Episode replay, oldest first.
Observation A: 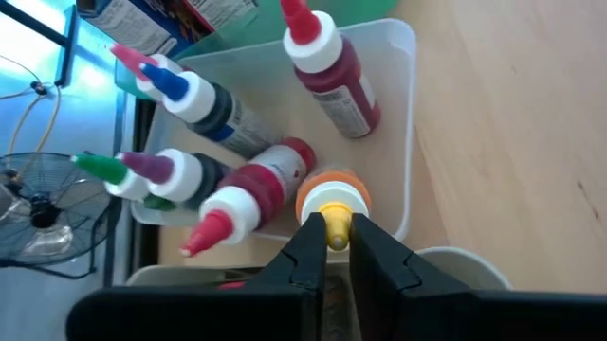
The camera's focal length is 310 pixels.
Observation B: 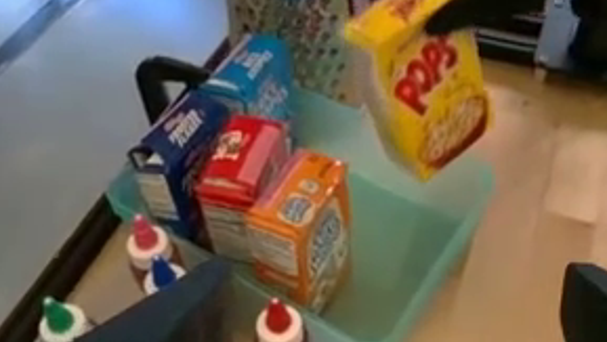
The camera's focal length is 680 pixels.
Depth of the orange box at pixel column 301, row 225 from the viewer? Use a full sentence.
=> The orange box at pixel column 301, row 225 sits 425 mm from the camera.
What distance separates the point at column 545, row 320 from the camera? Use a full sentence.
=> In this image, the depth of the point at column 545, row 320 is roughly 508 mm.
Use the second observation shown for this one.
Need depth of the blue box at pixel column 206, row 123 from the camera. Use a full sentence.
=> The blue box at pixel column 206, row 123 sits 497 mm from the camera.
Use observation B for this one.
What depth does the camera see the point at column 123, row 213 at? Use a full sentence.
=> The range from the camera to the point at column 123, row 213 is 523 mm.
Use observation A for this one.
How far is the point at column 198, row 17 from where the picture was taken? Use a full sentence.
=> The point at column 198, row 17 is at a depth of 228 mm.
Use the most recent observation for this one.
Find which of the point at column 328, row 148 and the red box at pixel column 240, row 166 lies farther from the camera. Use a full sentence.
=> Looking at the point at column 328, row 148 and the red box at pixel column 240, row 166, the one further back is the point at column 328, row 148.
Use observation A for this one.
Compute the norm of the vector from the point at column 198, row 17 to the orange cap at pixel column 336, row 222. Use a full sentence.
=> The Euclidean distance from the point at column 198, row 17 to the orange cap at pixel column 336, row 222 measures 204 mm.
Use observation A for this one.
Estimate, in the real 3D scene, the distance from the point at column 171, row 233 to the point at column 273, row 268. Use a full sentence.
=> Going straight from the point at column 171, row 233 to the point at column 273, row 268 covers 242 mm.
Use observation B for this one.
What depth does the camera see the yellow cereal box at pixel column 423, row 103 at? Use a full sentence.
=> The yellow cereal box at pixel column 423, row 103 sits 441 mm from the camera.
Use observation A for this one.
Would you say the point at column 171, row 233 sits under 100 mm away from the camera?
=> No.
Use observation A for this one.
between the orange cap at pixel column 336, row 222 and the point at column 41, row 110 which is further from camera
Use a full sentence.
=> When the orange cap at pixel column 336, row 222 and the point at column 41, row 110 are compared by camera distance, the farther is the point at column 41, row 110.
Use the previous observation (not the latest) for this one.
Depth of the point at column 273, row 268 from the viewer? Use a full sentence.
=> Seen from the camera, the point at column 273, row 268 lies at a depth of 66 mm.
